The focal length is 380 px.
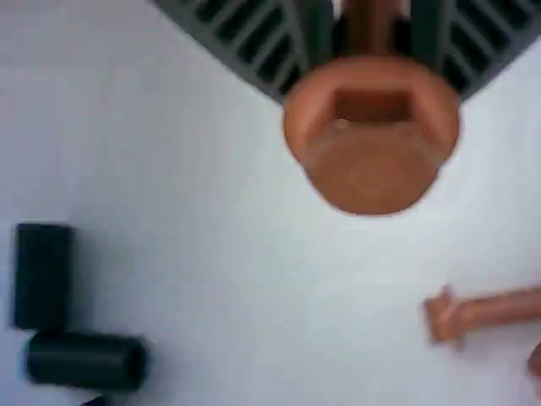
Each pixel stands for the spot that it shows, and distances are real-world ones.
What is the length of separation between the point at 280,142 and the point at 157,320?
14.1 centimetres

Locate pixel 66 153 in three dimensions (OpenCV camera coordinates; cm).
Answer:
(-11.7, -2.7, 23.3)

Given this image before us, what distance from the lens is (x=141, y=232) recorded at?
24.4 centimetres

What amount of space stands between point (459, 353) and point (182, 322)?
0.202 metres

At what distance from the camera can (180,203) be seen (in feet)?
0.804

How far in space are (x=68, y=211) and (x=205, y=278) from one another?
3.72 inches

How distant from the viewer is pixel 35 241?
224 millimetres

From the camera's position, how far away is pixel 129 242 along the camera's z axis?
0.800ft

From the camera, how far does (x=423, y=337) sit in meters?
0.278

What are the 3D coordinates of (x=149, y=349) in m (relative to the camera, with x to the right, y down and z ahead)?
(-0.074, 0.100, 0.254)

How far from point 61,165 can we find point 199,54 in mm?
107

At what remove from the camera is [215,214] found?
0.249m

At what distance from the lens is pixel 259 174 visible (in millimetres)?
249

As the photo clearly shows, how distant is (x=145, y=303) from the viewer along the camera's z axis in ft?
0.820

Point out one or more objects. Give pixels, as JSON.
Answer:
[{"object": "bolt", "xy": [372, 145]}]
